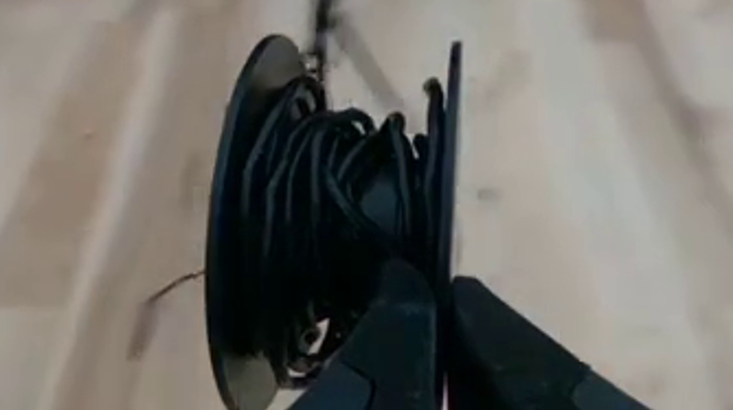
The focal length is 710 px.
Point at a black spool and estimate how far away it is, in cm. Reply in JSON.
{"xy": [332, 187], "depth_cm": 12.6}
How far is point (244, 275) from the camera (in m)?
0.12
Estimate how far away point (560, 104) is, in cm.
46.0
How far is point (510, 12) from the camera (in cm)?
52.3
